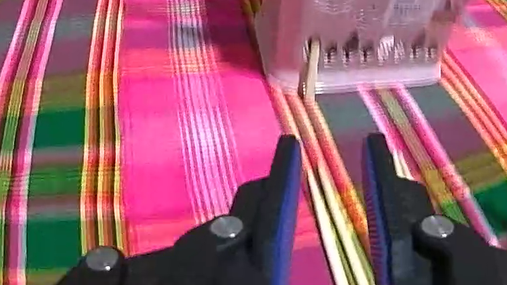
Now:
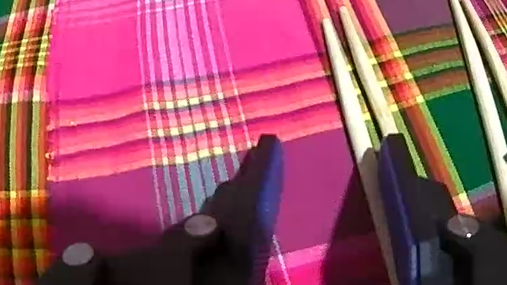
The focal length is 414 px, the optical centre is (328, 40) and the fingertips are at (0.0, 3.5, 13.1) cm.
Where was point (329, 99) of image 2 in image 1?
[312, 223]
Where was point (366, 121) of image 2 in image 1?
[335, 240]
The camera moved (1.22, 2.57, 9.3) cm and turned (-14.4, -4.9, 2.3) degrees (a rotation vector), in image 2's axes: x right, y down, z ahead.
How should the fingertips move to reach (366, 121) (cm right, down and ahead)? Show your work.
Match in image 1: (335, 240)
Lens distortion: too large to triangulate
Depth ≈ 13.8 cm
Right of the camera = (x - centre x) · depth / focal length = (366 - 328) · 13.8 / 414 = 1.3 cm
Down from the camera = (y - centre y) · depth / focal length = (121 - 40) · 13.8 / 414 = 2.7 cm
Offset = (right, down, depth) - fingertips = (1.3, 2.7, 13.8) - (0.0, 3.5, 13.1) = (1.3, -0.8, 0.7) cm
Is that point where the fingertips would close? maybe
